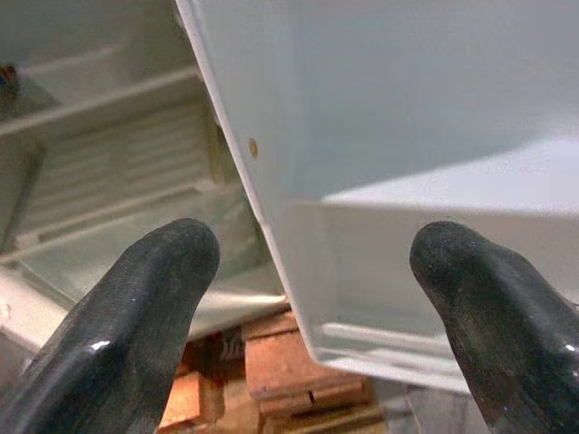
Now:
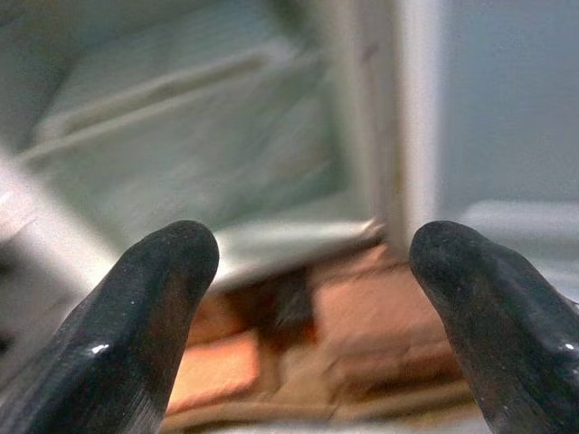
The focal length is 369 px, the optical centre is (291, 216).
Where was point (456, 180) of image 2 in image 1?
[318, 306]
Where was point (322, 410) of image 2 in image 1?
out of view
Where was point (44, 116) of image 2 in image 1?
[16, 231]
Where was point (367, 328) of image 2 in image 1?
[280, 378]
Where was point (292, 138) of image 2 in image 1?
[221, 233]
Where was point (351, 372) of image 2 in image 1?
[271, 409]
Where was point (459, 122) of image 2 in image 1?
[313, 279]
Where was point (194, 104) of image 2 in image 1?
[141, 219]
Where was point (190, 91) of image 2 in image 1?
[137, 212]
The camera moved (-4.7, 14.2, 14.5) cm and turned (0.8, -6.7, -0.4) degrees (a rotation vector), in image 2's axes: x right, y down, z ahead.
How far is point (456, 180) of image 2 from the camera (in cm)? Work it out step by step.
Same point in image 1: (318, 306)
Lens distortion: small
Without the rotation = (318, 306) rotated by (-0.8, 6.7, 0.4) degrees = (361, 313)
Shift in y = 313 - 180 = 133 px
Pixels from centre = 313 - 216 = 97 px
Depth = (focal length * move down - pixels from centre * move ahead) / shift = (369 * 14.2 - 97 * 14.5) / 133 = (5239.8 - 1406.5) / 133 = 3833.3 / 133 = 28.8 cm
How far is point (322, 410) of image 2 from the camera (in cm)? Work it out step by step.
Same point in image 1: out of view, so can't triangulate
Depth by eye ~ 56.4 cm
